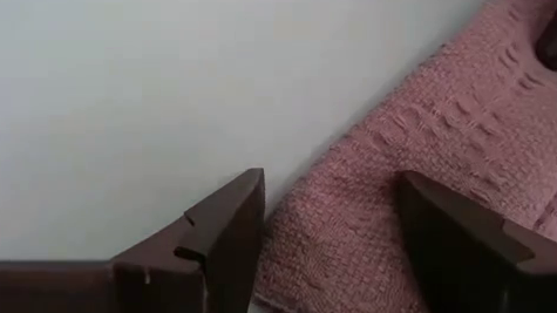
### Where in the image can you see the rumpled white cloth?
I can't answer that: there isn't a rumpled white cloth in the photo.

